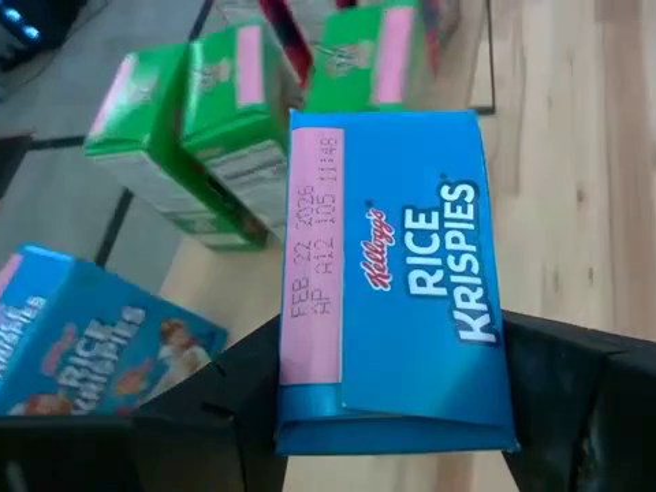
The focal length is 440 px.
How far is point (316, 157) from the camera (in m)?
0.093
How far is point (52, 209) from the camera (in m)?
2.114
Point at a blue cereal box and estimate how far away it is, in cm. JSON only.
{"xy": [395, 384], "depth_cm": 7.3}
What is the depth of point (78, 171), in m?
2.189
